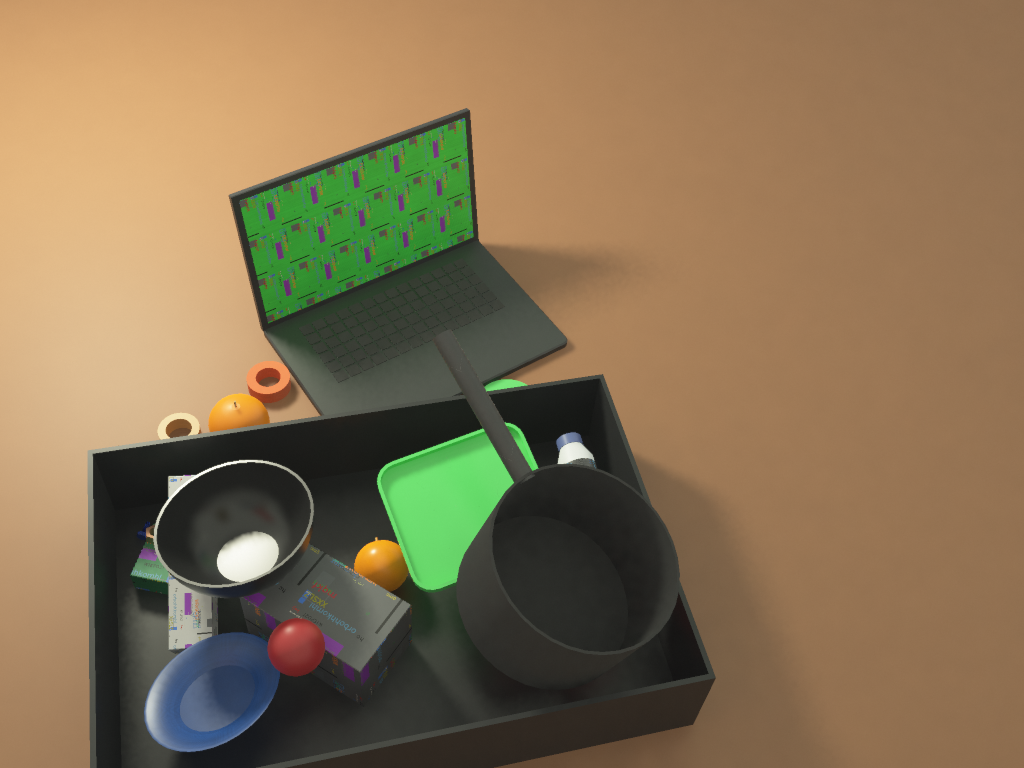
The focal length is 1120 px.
**what is distance between the pot located at [559, 562] and the surface at [337, 148]**
86.9 cm

**From this vantage point, how far off is the pot located at [559, 562]?**
119.9 cm

**If you stretched a string from the surface at [510, 272] straight to the surface at [685, 643], how long would it be?**
65.0 cm

**Determine whether the laptop located at [384, 273] or the ball located at [296, 647] is closer to the camera.**
the ball

**Is the surface at [337, 148] or the surface at [200, 693] the nearer one?**
the surface at [200, 693]

**How far does the camera sit from the surface at [186, 761]?**
114.9 cm

**Need to know the nearer one: the surface at [698, 540] or the surface at [697, 642].**
the surface at [697, 642]

**depth from camera for the surface at [510, 272]**
162.4 cm

